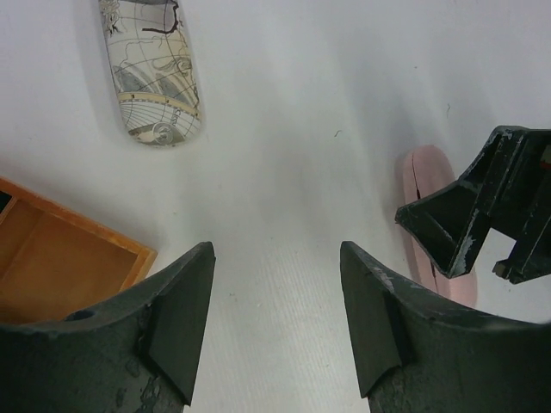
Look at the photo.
**Is the camera closer to the finely ribbed white tabletop located at (284, 129) than to the glossy map-printed oblong case located at (151, 73)?**
No.

**How far from the camera would you say the spot at (83, 101) is?**
Roughly 0.269 metres.

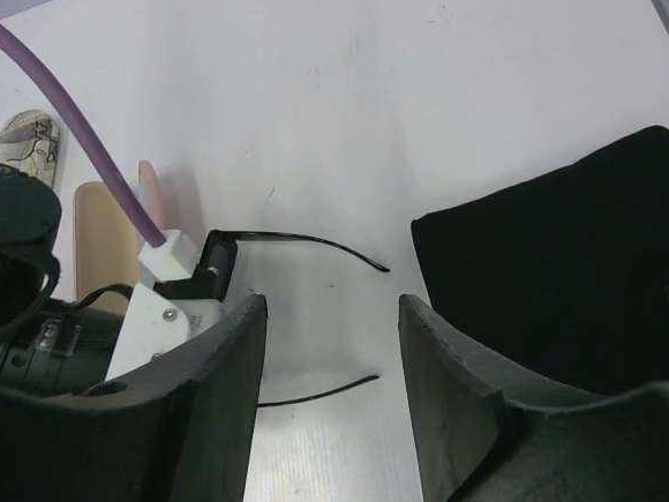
**Is the camera closer to the black pouch located at (557, 275) than to the sunglasses located at (271, 237)?**
Yes.

**How far from the camera would you say the pink case located at (152, 193) is?**
Roughly 0.406 metres.

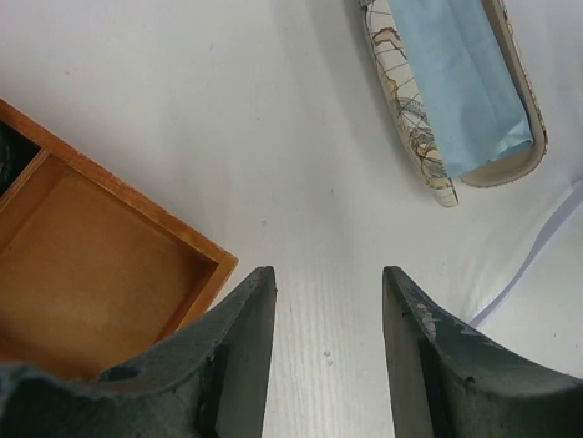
**Is the camera closer to the spot at (213, 327) than to the spot at (386, 179)?**
Yes.

**How far from the camera would you say the spot at (569, 77) is?**
Roughly 0.339 metres.

